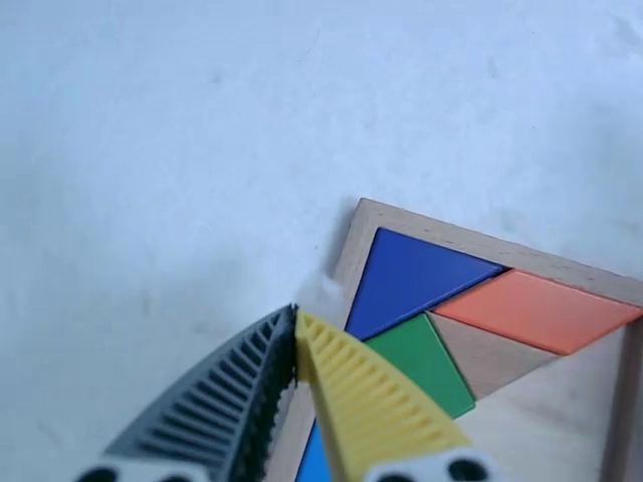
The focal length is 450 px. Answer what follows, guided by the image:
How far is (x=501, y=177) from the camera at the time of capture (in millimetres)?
185

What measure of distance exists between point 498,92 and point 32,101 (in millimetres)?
198

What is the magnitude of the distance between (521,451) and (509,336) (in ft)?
0.126

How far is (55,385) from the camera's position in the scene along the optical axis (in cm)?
16.0

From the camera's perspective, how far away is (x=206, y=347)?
0.164 meters

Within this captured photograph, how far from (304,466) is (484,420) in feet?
0.208

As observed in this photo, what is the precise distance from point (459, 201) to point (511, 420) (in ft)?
0.269

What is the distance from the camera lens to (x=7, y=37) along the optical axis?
0.201 meters

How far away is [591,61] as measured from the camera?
0.660ft

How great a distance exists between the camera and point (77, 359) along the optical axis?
0.532 feet

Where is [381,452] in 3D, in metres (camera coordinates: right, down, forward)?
(0.011, 0.037, 0.080)

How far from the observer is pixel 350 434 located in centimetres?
8.5

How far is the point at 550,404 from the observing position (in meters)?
0.159

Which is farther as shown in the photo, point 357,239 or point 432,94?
point 432,94

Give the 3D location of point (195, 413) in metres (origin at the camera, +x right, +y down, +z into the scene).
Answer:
(-0.024, 0.032, 0.087)

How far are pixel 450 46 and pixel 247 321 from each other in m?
0.148

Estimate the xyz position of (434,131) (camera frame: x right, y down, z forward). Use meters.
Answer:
(0.047, -0.047, 0.190)

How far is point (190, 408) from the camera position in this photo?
8.8cm

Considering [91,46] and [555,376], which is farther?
[91,46]

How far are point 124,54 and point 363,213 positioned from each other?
0.417ft

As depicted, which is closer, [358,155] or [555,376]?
[555,376]
